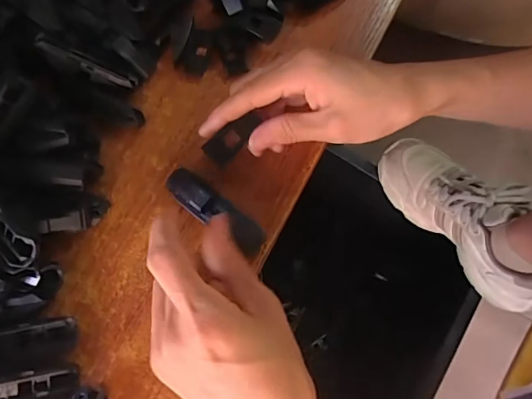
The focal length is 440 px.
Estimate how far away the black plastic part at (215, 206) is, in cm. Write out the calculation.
Endpoints: (169, 175), (261, 248)
True size ≈ 7.6 cm
Size in the image = √((261 − 169)² + (248 − 175)²) = 117 px
Distance = focal length × true size ÷ size in the image = 440 × 7.6 ÷ 117 = 28.6 cm
